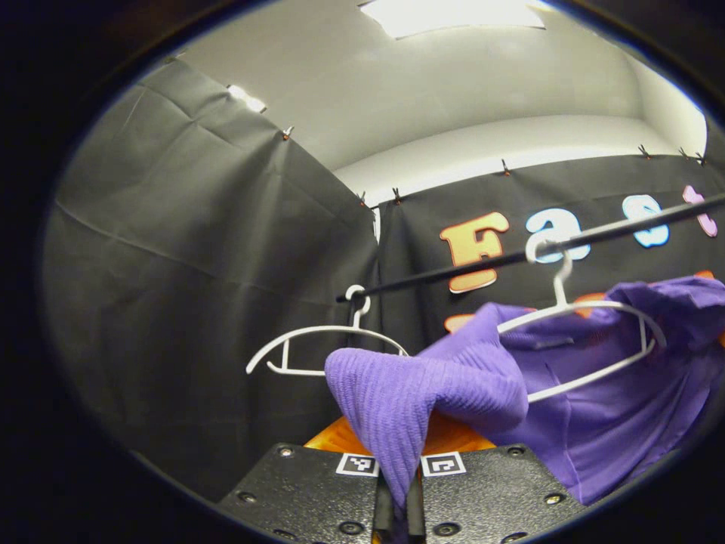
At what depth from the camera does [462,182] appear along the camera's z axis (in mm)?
959

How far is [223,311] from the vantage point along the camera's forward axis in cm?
47.2

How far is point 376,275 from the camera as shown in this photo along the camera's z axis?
105.4cm

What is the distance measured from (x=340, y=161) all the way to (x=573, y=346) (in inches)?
117.63

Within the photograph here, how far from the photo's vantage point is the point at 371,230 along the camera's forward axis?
3.757 feet

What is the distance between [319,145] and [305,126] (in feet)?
1.105

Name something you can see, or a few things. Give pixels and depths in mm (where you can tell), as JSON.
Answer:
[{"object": "rail", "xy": [547, 248], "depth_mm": 198}, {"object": "hanger", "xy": [563, 289]}]

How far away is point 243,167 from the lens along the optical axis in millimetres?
600

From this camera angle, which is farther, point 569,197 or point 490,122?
point 490,122

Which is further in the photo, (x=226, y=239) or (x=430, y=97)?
(x=430, y=97)

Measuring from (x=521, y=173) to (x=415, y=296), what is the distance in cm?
75.5

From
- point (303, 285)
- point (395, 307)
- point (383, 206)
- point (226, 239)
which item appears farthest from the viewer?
point (383, 206)

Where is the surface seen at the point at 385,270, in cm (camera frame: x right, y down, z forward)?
(9.7, -0.6, 102.3)

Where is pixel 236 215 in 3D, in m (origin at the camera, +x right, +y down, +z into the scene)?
(-0.339, -0.165, 0.561)

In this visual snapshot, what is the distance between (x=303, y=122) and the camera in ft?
6.563

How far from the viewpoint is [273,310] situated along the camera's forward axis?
1.934 feet

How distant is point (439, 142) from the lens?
87.08 inches

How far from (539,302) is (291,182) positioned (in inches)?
36.34
